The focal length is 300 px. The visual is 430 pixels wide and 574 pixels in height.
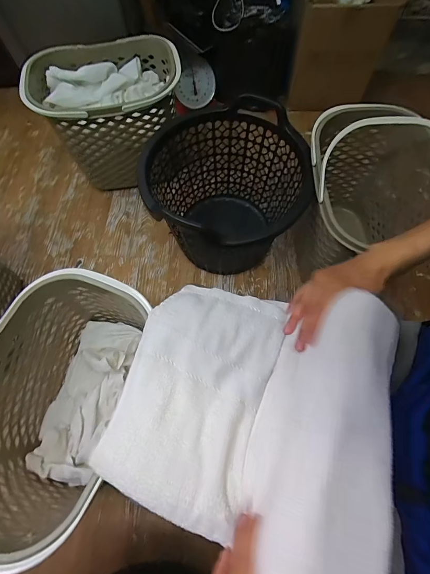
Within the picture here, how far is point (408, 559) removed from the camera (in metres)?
0.344

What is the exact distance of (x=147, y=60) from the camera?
0.993 meters

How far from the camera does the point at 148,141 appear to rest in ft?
3.204

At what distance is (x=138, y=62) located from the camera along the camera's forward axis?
0.986m

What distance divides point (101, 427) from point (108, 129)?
0.844m

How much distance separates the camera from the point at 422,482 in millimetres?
366

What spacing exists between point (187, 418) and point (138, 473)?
0.262 feet

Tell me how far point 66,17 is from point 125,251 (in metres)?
0.924

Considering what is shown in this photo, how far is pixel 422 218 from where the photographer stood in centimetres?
87.7

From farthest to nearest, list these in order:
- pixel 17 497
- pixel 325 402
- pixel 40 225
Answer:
pixel 40 225 > pixel 17 497 > pixel 325 402

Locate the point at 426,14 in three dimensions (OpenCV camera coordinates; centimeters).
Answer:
(82.6, -106.4, 113.3)

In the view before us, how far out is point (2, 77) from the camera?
1408 millimetres

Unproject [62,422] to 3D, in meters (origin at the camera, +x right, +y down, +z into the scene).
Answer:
(-0.390, 0.342, 0.783)

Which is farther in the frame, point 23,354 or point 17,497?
point 23,354

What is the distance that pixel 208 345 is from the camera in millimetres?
414

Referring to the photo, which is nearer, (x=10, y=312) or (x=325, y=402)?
(x=325, y=402)

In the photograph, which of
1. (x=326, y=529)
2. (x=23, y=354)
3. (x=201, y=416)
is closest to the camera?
(x=326, y=529)

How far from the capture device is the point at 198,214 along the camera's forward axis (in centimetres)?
110.3

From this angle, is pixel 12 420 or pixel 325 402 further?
pixel 12 420

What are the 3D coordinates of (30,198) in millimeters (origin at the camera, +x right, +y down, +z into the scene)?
(-737, -356, 1174)

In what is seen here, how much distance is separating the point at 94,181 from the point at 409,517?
120.5 centimetres

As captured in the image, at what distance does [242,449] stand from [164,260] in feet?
2.566

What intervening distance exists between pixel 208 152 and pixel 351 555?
3.264 feet
